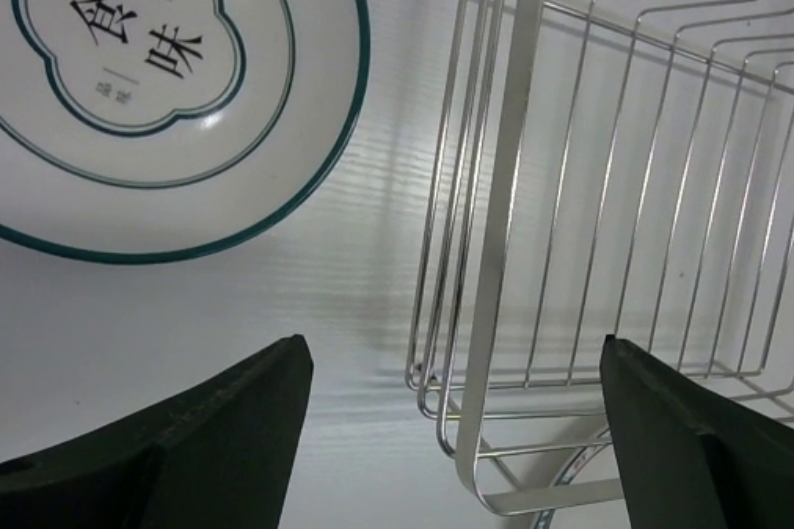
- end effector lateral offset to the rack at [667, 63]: 122 millimeters to the right
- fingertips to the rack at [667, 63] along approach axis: 251 millimeters
